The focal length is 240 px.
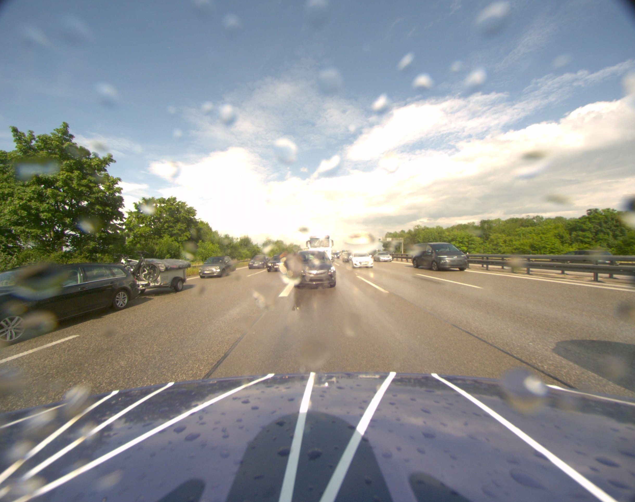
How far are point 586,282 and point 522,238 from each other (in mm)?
69487

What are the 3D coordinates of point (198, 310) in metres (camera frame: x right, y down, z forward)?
(-3.62, 1.81, 7.06)

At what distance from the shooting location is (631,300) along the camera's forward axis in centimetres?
249

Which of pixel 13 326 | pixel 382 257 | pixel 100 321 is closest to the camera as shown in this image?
pixel 13 326

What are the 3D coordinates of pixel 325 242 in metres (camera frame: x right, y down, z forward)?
(0.87, -1.00, 27.36)

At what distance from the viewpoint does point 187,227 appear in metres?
34.3

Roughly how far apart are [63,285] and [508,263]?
63.6 ft

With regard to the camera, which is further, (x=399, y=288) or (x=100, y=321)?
(x=399, y=288)

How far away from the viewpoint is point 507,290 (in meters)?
8.62

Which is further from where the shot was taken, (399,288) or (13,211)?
(13,211)

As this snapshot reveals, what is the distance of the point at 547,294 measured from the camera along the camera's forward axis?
7898 mm

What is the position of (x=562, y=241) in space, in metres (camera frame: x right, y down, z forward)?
(56.74, -2.12, 55.93)

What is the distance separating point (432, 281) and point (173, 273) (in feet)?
38.8

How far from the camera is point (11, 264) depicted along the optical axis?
1039cm

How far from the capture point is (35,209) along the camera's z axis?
36.9ft

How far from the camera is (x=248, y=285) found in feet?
40.2

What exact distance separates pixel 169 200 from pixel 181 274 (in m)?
24.3

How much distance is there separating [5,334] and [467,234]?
275 ft

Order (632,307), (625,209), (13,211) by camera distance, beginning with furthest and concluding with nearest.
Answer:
(625,209) → (13,211) → (632,307)

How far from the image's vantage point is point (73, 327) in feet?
18.8

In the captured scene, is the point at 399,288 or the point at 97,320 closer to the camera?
the point at 97,320

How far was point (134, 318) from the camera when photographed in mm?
6381

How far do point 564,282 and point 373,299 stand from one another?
8.93 meters
